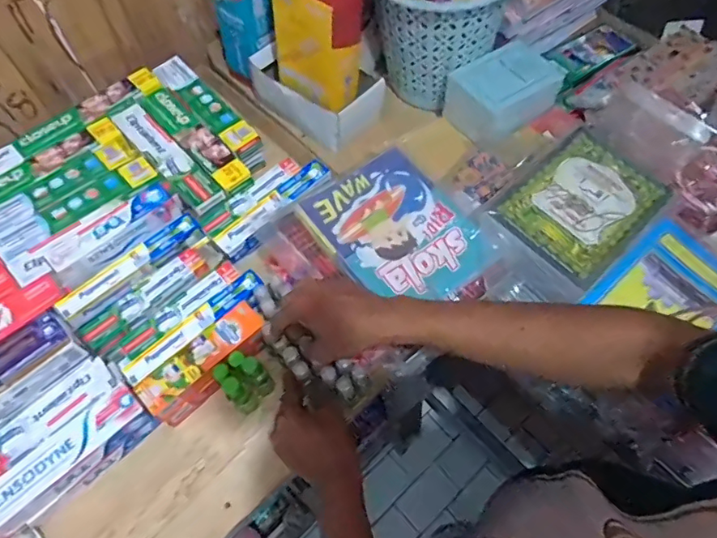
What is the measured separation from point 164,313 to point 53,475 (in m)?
0.20

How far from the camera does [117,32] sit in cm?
83.9

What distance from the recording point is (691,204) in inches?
26.28

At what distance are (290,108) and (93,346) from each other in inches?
17.44

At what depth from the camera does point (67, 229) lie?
27.64 inches

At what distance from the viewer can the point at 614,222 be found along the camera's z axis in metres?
0.62

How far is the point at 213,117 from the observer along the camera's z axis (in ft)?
2.64

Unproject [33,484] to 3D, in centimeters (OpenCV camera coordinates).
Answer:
(-34.0, 22.6, 57.6)

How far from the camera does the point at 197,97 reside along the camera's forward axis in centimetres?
82.2

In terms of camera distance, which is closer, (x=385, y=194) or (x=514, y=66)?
(x=385, y=194)

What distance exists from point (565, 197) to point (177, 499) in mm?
581

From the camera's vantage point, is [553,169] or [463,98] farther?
[463,98]

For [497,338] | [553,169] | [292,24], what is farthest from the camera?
[292,24]

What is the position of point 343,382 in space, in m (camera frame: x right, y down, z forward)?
(-0.016, 0.134, 0.624)

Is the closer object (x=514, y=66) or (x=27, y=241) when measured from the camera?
(x=27, y=241)

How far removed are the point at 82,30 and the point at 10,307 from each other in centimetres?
42.5

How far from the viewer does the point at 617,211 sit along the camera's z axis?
627mm

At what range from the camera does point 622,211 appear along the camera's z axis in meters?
0.63

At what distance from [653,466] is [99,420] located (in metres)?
0.63

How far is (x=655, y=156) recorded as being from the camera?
0.69 meters

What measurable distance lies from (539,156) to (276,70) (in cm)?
42.8

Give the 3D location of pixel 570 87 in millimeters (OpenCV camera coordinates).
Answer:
(354, -303, 860)

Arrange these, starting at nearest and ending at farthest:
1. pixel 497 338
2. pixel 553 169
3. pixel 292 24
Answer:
1. pixel 497 338
2. pixel 553 169
3. pixel 292 24
